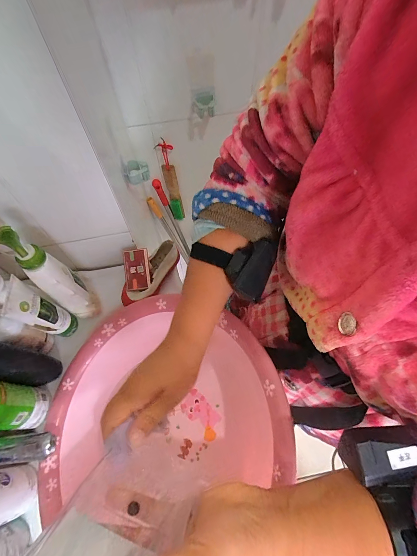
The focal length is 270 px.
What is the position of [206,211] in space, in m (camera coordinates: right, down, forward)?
(-0.003, -0.078, 0.317)

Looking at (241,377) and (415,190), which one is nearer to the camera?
(415,190)

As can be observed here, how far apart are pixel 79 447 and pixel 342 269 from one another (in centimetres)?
50.2

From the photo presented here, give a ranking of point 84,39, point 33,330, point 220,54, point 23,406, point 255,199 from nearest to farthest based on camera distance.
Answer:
point 255,199
point 23,406
point 33,330
point 84,39
point 220,54

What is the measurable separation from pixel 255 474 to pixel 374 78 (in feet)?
1.59

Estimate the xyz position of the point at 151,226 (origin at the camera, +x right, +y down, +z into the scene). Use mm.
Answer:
(-200, -180, 952)

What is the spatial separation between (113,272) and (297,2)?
2.148 ft

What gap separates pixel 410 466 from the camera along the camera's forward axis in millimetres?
199

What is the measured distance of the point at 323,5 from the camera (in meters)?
0.19

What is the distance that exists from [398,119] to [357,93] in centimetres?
3.1

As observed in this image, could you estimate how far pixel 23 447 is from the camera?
0.33m

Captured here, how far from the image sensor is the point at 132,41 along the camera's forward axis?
57.8 cm

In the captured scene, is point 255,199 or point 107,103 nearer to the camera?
point 255,199

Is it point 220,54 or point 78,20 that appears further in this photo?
point 220,54

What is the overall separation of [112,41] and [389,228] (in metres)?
0.65

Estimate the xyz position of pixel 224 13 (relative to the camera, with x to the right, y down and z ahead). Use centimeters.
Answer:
(3.0, -49.1, 50.3)

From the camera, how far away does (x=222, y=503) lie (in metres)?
0.21

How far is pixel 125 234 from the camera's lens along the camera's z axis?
53.0cm

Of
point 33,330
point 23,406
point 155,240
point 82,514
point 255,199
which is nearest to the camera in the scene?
point 82,514

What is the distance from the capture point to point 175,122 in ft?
2.25

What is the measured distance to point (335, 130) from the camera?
19.3cm

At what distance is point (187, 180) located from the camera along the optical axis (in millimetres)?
850

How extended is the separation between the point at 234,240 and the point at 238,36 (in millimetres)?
500
